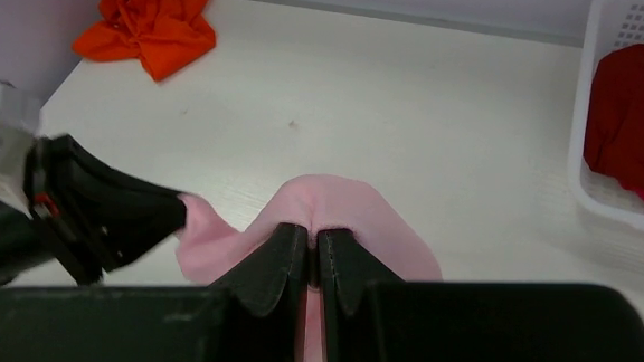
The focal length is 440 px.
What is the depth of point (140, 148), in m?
0.712
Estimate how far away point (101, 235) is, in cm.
30.5
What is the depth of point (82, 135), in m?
0.749
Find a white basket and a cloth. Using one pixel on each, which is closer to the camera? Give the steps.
White basket: at (625, 18), depth ≈ 58.9 cm
Cloth: at (153, 24), depth ≈ 81.4 cm
Comparison: 58.9 < 81.4
Answer: white basket
